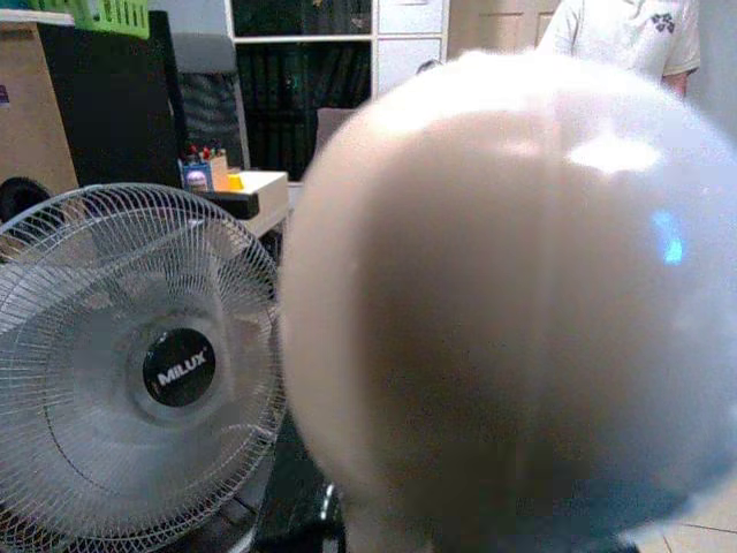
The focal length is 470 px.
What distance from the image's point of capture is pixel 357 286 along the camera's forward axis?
109 mm

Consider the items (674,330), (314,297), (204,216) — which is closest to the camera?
(674,330)

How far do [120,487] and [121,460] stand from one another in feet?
0.114

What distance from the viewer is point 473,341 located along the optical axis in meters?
0.098

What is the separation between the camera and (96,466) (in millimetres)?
525

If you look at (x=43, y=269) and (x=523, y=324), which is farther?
(x=43, y=269)

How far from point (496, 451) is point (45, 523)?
23.37 inches

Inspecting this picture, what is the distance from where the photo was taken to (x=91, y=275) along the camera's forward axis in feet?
1.825

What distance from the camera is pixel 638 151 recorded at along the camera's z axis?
10.4 cm

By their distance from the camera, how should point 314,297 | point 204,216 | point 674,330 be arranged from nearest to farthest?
point 674,330, point 314,297, point 204,216

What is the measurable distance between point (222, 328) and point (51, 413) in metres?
0.222

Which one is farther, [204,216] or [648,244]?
[204,216]

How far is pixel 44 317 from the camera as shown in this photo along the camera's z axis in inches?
20.28

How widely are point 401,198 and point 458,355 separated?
0.037m

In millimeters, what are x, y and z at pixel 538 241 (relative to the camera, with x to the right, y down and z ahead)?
(34, -7, 95)

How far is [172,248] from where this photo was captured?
2.097 feet

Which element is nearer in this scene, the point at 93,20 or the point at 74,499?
the point at 74,499

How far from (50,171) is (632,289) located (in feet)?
2.632

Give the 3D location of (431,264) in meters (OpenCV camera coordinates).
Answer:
(0.013, -0.003, 0.100)

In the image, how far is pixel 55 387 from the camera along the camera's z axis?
1.659ft

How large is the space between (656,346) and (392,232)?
5.9cm

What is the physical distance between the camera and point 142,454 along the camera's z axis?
561 millimetres

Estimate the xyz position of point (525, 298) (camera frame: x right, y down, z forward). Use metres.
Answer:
(0.031, 0.005, 0.094)
